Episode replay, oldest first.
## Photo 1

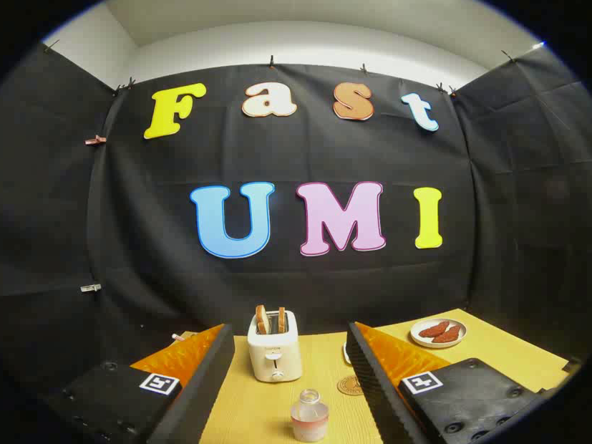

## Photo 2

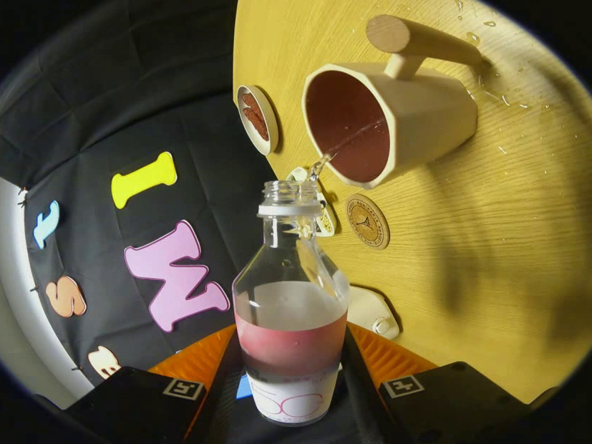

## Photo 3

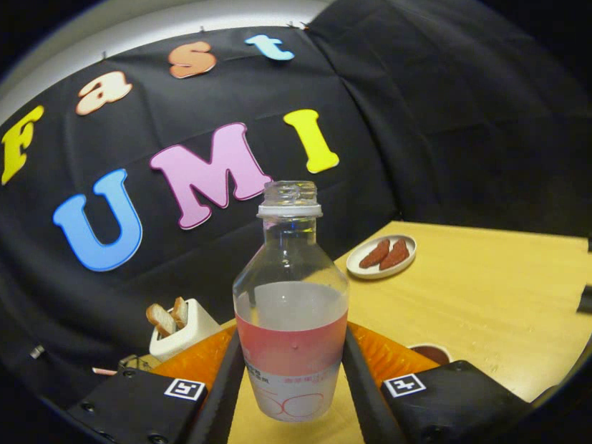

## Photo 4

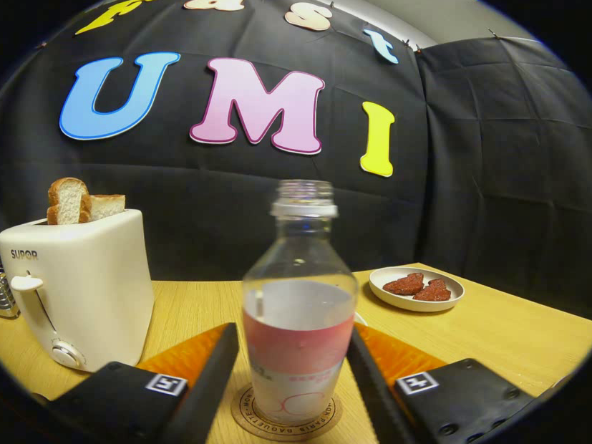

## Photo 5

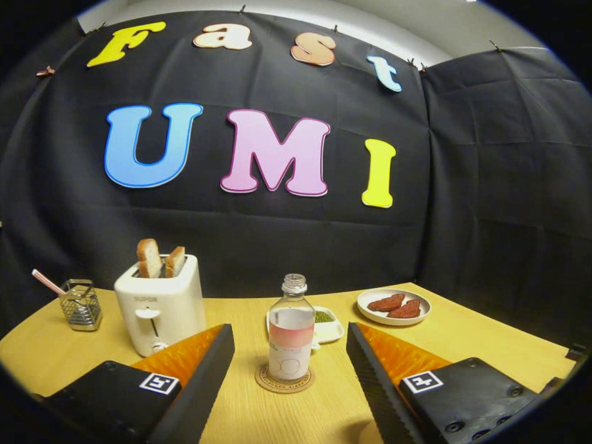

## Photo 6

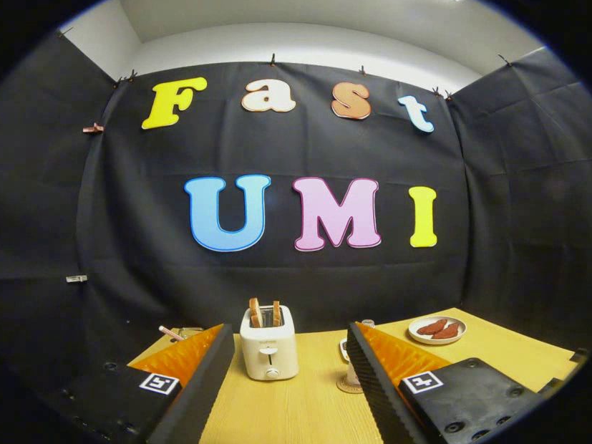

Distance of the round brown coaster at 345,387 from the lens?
Estimated at 37.7 cm.

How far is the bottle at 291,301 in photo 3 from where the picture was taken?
That's 9.7 cm.

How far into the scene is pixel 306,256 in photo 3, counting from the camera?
Around 10.8 cm.

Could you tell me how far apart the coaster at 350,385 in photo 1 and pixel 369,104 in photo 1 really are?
Around 122.8 cm, point to point.

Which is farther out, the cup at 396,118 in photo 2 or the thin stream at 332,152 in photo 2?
The thin stream is further.

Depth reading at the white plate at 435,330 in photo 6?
It's about 56.8 cm away.

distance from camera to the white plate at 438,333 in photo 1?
I'd say 57.7 cm.

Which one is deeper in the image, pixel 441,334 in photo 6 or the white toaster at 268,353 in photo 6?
Pixel 441,334 in photo 6, it's more distant.

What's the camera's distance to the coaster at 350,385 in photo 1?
About 41.7 cm.

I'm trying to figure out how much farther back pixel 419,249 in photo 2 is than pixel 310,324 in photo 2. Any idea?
It's 18.2 cm deeper.

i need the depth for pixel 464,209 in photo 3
Maybe 86.7 cm.

